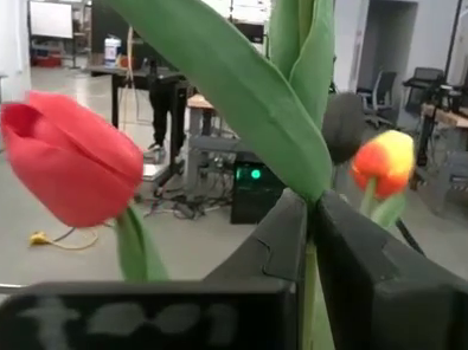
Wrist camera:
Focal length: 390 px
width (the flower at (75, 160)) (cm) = 3.0
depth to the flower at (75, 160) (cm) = 11.5
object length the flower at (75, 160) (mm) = 47
